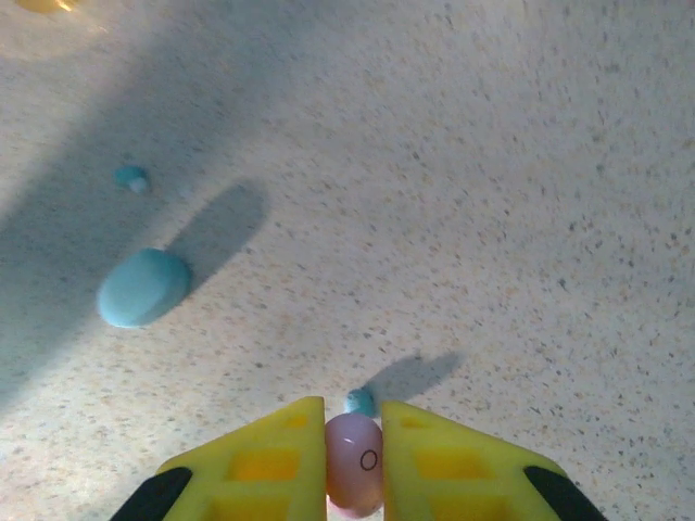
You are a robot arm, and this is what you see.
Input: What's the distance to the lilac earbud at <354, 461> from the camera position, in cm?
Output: around 8.6 centimetres
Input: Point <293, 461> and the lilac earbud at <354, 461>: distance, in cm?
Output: around 2.1 centimetres
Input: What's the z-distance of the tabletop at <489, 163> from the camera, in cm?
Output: around 25.0 centimetres
